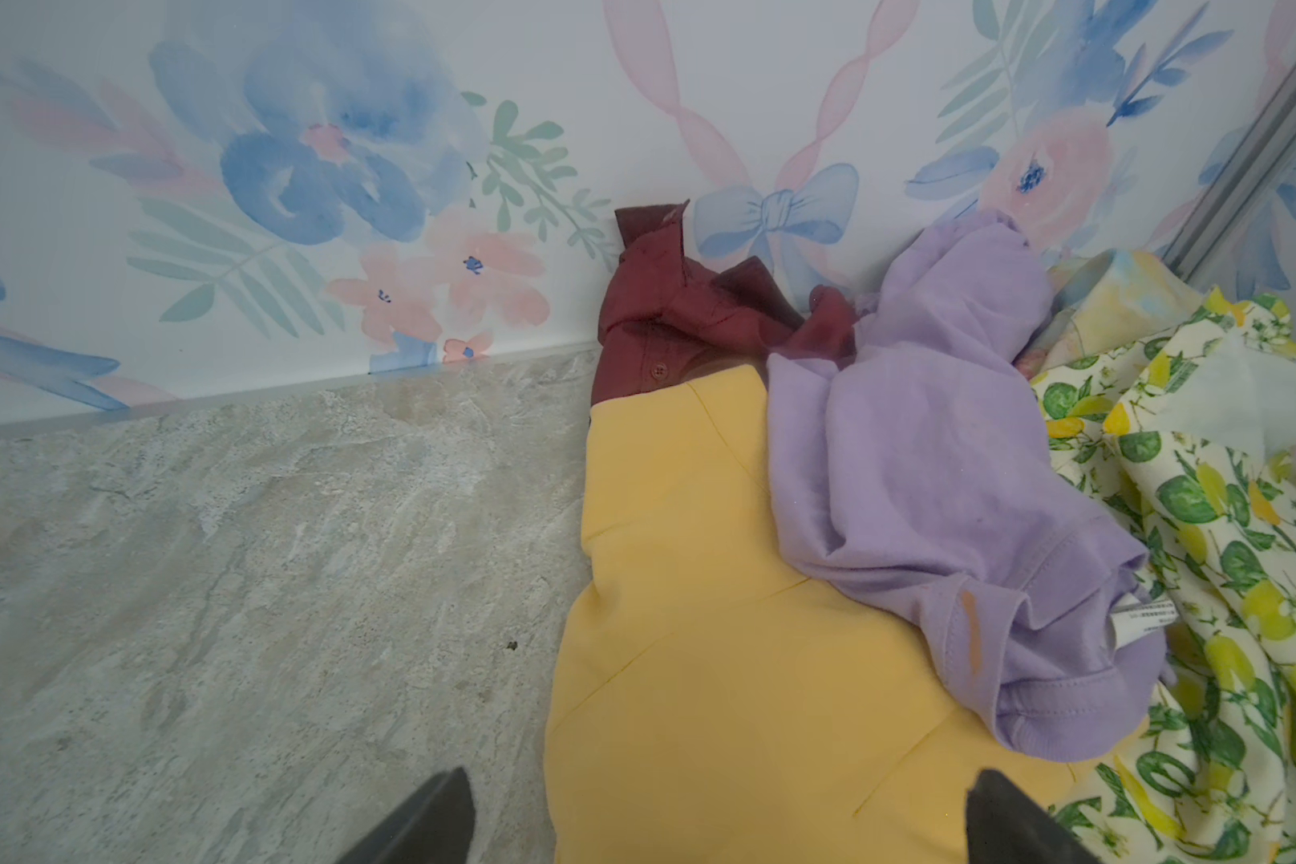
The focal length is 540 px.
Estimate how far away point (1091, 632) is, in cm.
21.1
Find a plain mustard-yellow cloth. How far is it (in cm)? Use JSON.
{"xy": [711, 664], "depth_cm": 22.7}
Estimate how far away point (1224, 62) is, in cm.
47.0
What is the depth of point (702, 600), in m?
0.26
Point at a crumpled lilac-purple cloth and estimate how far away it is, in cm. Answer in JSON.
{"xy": [920, 464], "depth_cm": 26.4}
